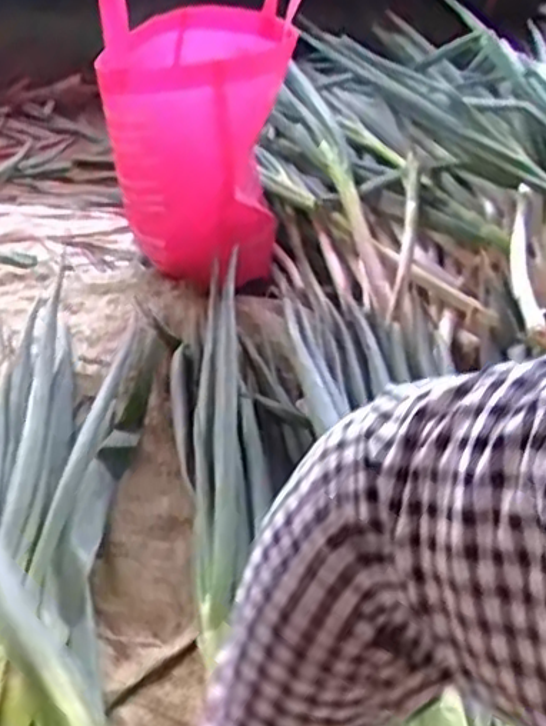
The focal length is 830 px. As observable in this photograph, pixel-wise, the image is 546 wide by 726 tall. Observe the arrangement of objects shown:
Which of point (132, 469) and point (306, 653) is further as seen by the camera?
point (132, 469)

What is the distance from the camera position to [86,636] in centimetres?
73.3

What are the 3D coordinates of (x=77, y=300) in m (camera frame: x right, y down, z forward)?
(-0.267, -0.085, 1.127)

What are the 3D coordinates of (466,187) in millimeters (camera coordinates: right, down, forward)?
(277, -251, 1219)

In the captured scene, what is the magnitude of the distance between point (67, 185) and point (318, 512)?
120.4 centimetres

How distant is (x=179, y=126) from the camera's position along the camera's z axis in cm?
103.2

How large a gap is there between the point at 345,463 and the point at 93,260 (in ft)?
3.156

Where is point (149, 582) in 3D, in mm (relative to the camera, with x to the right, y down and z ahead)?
(-119, 211, 797)

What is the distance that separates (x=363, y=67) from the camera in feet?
4.263

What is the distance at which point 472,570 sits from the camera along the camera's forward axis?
0.300 metres

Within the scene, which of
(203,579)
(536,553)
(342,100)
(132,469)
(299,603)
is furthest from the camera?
(342,100)

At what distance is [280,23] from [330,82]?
28.9cm

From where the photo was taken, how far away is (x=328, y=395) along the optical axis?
890mm

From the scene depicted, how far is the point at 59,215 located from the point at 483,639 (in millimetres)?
1187

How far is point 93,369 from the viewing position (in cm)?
101.0

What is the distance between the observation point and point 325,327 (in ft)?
3.322

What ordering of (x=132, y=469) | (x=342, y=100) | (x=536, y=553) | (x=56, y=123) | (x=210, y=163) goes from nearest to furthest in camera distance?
(x=536, y=553) < (x=132, y=469) < (x=210, y=163) < (x=342, y=100) < (x=56, y=123)

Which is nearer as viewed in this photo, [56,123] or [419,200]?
[419,200]

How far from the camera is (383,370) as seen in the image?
0.947 meters

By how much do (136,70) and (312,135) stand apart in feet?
1.298

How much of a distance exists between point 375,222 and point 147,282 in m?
0.330

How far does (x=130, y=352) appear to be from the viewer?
3.354ft

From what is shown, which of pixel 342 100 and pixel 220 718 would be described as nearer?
pixel 220 718
